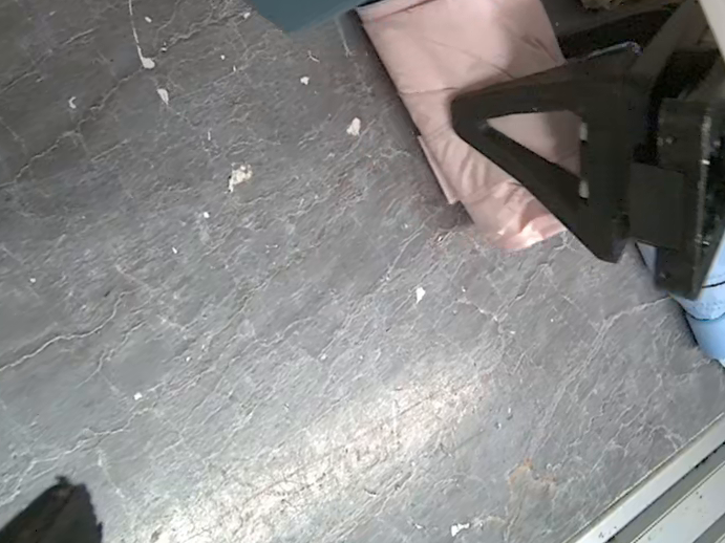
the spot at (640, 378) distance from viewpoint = 0.363 meters
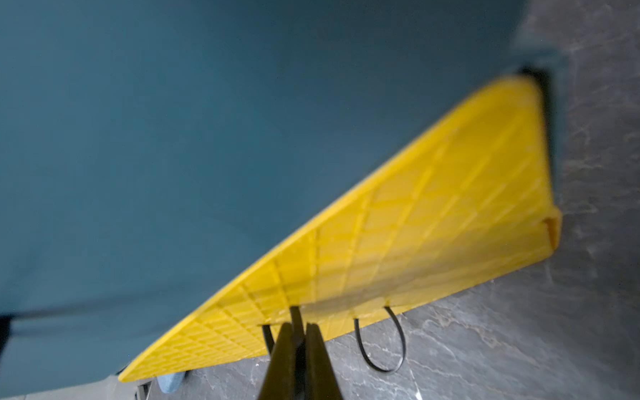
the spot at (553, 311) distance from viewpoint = 0.129 meters
